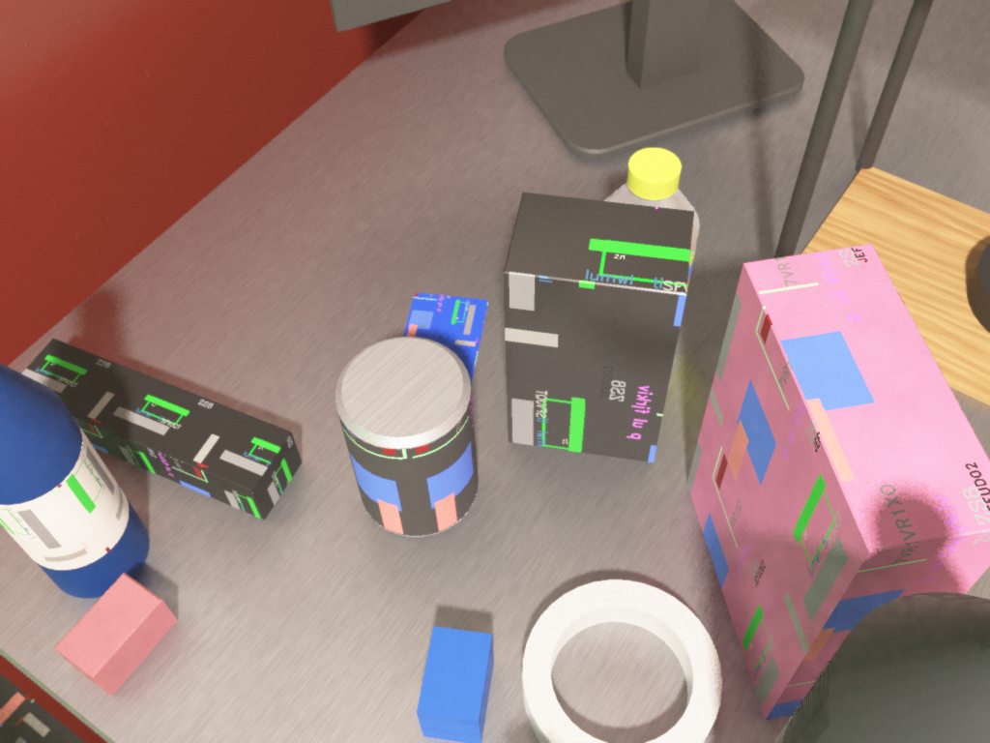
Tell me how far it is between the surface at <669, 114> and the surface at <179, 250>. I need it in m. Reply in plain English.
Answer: Taking depth into account, the surface at <669, 114> and the surface at <179, 250> are 0.403m apart.
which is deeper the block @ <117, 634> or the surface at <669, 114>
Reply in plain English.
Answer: Between the block @ <117, 634> and the surface at <669, 114>, the greater distance from the camera belongs to the surface at <669, 114>.
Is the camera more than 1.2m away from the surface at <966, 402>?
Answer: no
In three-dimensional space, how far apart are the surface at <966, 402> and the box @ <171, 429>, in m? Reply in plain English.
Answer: The distance separating the surface at <966, 402> and the box @ <171, 429> is roughly 0.510m.
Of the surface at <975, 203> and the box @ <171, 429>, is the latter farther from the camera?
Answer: no
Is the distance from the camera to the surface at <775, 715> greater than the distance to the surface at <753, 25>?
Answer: no
